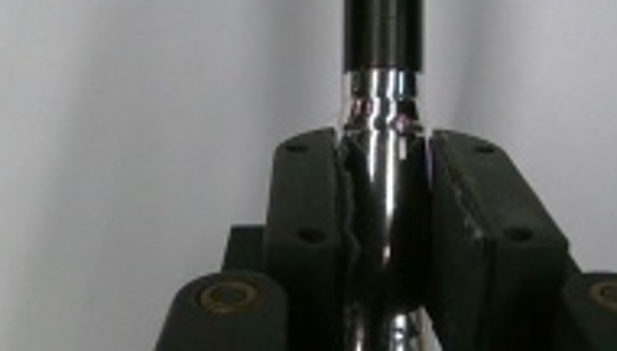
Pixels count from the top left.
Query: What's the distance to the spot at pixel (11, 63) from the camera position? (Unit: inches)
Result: The camera is 6.2 in from the spot at pixel (11, 63).
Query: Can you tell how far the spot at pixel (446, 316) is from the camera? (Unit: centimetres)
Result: Somewhere near 8.5 cm.
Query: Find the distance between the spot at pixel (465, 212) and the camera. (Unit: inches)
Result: Depth: 3.1 in.
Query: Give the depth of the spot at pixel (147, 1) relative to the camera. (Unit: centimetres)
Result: It's 15.5 cm away.
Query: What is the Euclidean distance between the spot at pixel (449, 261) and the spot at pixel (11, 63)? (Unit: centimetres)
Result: The distance is about 11.5 cm.
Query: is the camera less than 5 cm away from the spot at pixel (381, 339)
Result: no
